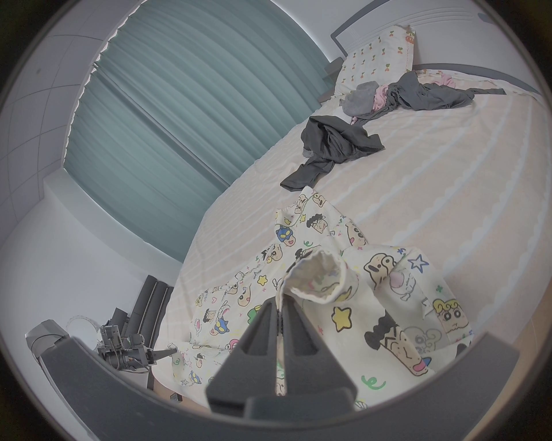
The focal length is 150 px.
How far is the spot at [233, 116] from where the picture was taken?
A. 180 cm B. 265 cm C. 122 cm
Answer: C
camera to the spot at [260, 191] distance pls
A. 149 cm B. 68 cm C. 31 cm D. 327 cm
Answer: B
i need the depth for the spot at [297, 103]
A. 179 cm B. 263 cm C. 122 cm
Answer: C
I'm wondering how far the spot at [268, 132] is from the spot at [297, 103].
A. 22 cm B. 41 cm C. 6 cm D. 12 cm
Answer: B
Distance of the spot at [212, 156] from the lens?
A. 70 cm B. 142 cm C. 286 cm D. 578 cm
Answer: B
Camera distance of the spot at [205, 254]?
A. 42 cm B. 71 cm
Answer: B
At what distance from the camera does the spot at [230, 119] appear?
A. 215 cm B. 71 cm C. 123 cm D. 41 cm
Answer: C
